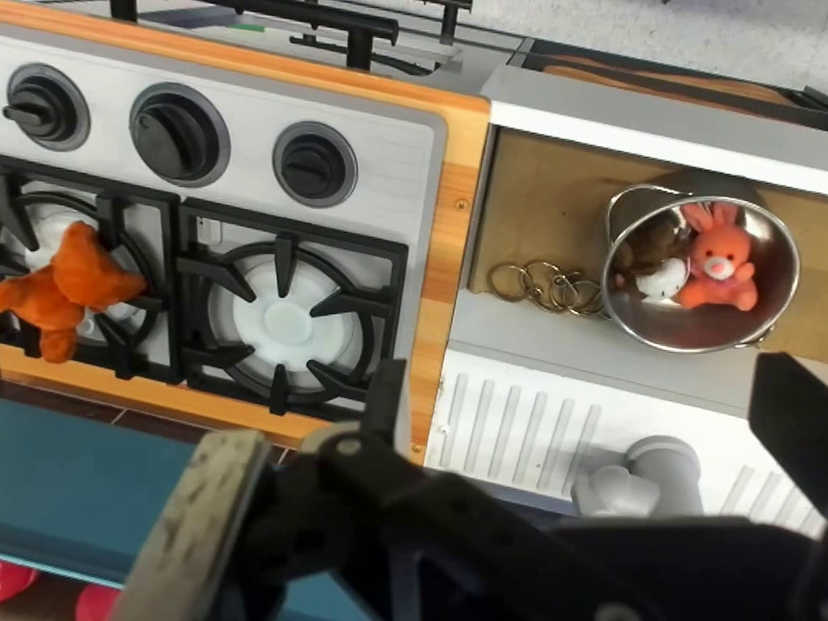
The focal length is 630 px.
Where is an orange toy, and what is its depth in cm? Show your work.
Position in the image: (91, 273)
Edge pixels: (64, 297), (110, 254)
Apparent span = sqrt((110 - 64)^2 + (297 - 254)^2) = 63 px
Real span: about 3.5 cm
Depth = focal length * real span / apparent span = 630 * 3.5 / 63 = 35.0 cm
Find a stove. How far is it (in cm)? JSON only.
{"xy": [398, 164], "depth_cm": 34.6}
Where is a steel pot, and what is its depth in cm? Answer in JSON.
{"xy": [777, 266], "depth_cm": 40.6}
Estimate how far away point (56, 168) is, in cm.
37.0
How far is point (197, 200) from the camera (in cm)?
36.8
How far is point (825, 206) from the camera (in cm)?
42.5
